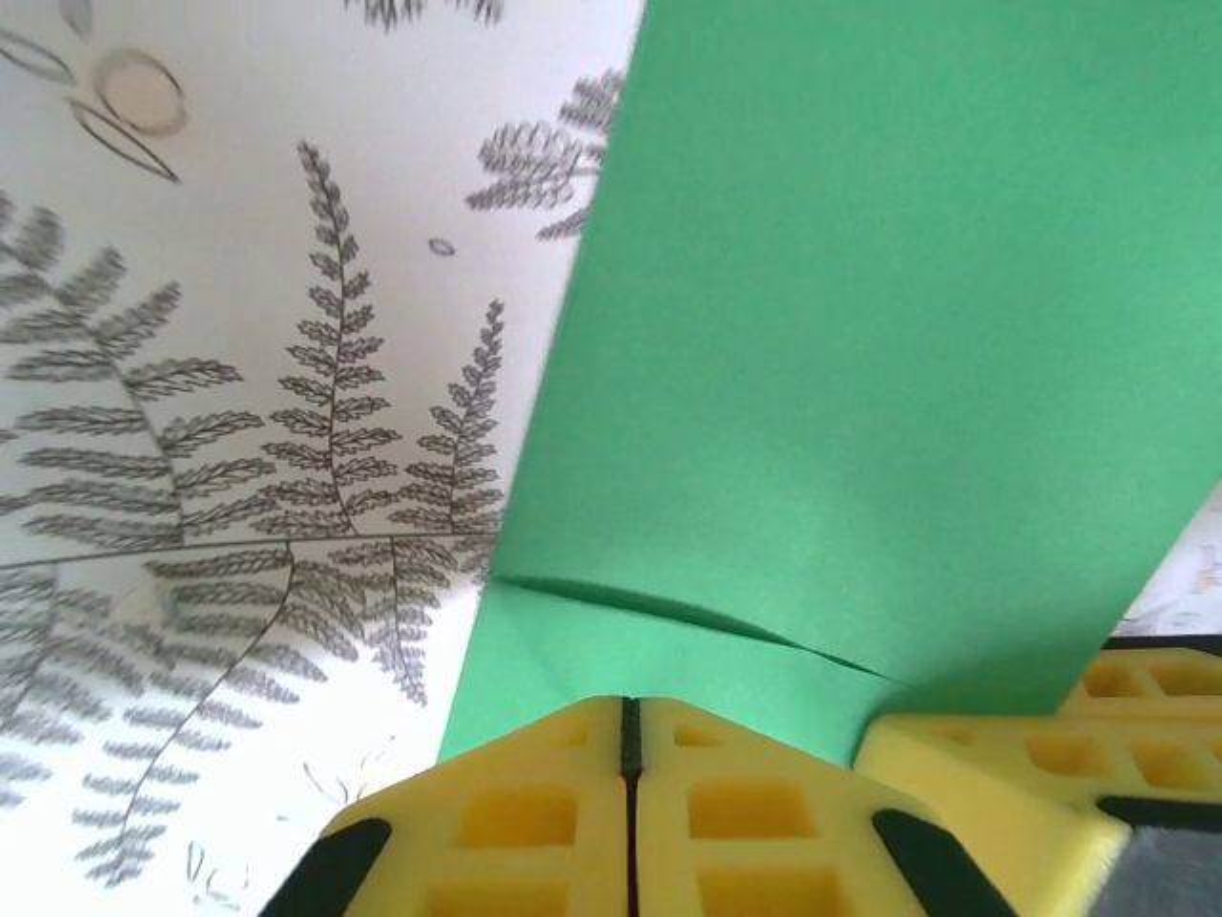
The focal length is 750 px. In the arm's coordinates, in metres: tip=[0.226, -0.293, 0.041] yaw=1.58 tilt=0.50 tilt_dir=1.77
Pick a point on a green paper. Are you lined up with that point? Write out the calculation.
Green paper: pixel (881, 392)
Spot straight below the gripper: (546, 625)
Error right in the image ≈ 0.045 m
Error up in the image ≈ 0.036 m
Image right, in the arm's axes = (cos(yaw), sin(yaw)) = (cos(1.58), sin(1.58)) = (-0.009, 1.000)
Image up, in the arm's axes = (-sin(yaw), cos(yaw)) = (-1.000, -0.009)
Move = error right · image right + error up · image up = 0.045 · (-0.009, 1.000) + 0.036 · (-1.000, -0.009) = (-0.036, 0.045) m
Target = tip + move = (0.226, -0.293) + (-0.036, 0.045) = (0.190, -0.248) m
Distance to move = √((-0.036)² + 0.045²) = 0.058 m
Lined up (within 0.02 m)? 0.058 ≥ 0.02, so no
